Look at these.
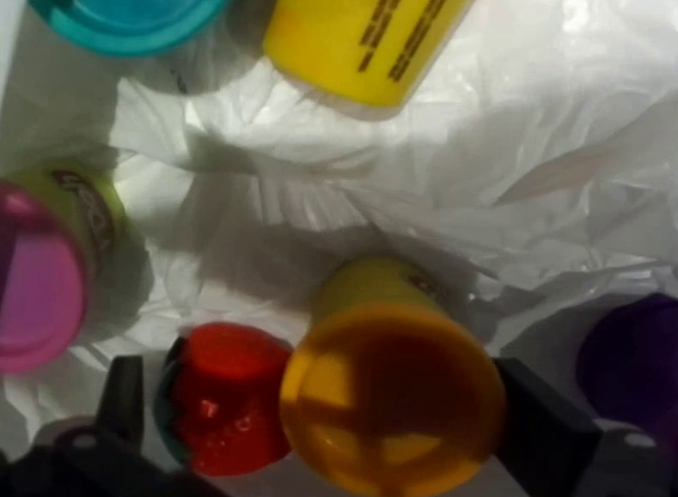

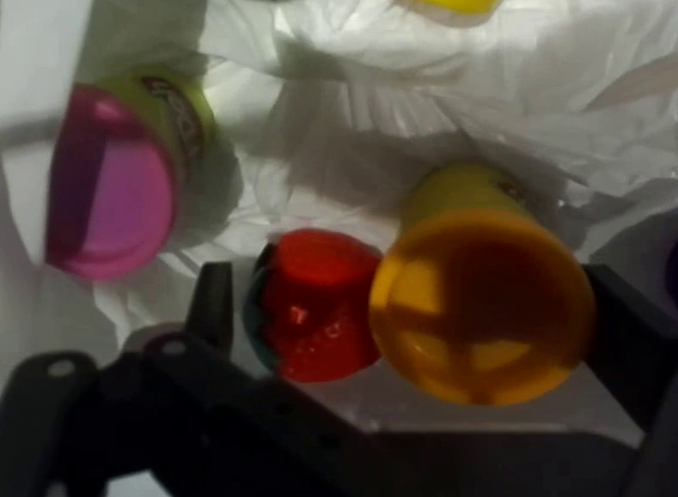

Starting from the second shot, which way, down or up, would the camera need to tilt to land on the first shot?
Up
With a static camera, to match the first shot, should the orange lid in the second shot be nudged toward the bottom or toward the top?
Toward the bottom
